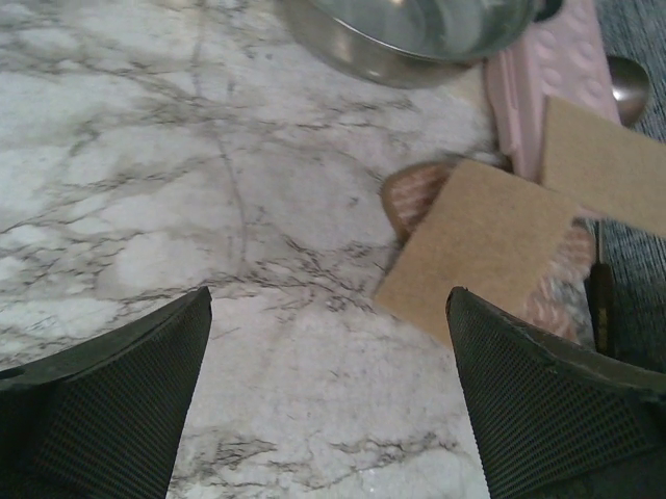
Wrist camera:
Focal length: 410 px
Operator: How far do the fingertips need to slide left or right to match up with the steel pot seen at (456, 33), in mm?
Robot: 138 mm to the right
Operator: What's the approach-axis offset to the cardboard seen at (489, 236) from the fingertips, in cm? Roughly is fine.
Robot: 13 cm
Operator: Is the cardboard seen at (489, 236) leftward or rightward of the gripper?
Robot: right
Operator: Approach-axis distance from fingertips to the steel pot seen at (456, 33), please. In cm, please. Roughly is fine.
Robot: 39 cm
